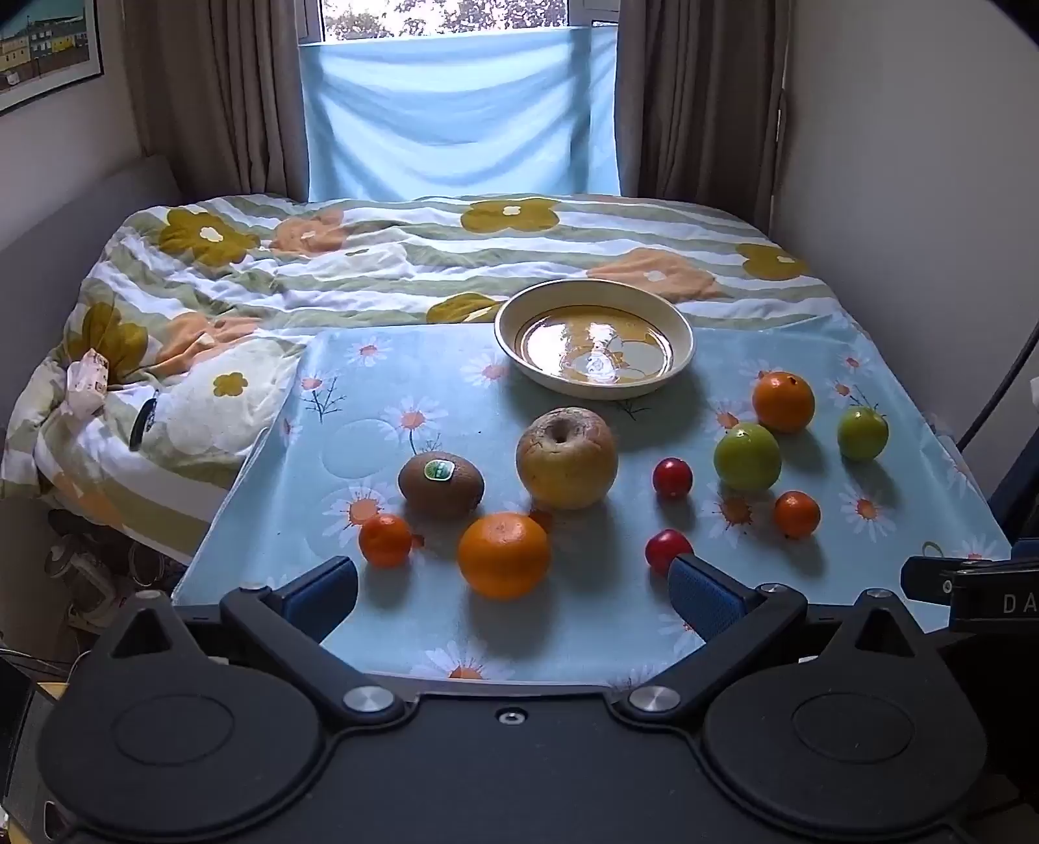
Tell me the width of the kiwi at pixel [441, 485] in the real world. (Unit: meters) roughly 0.062 meters
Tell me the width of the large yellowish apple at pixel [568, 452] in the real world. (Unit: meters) roughly 0.068 meters
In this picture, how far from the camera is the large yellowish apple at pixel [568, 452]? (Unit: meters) roughly 0.317 meters
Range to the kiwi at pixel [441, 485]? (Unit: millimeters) roughly 334 millimeters
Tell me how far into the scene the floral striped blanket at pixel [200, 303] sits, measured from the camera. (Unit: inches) roughly 38.0 inches
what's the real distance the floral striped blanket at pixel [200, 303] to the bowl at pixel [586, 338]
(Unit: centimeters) roughly 98.8 centimeters
